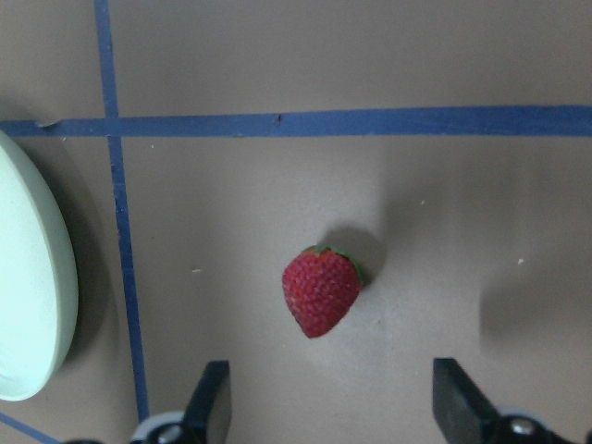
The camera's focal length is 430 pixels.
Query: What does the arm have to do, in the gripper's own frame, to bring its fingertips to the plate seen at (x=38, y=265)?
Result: It's 0.174 m to the left, 0.020 m up and 0.107 m forward.
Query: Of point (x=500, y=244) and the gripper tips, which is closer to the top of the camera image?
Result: Point (x=500, y=244) is nearer the top of the camera image than the gripper tips.
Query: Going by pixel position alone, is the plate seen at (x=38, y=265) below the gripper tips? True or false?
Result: False.
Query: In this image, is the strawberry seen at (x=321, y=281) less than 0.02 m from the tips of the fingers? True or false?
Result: False
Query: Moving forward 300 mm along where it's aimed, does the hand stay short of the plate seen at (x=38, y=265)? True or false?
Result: False
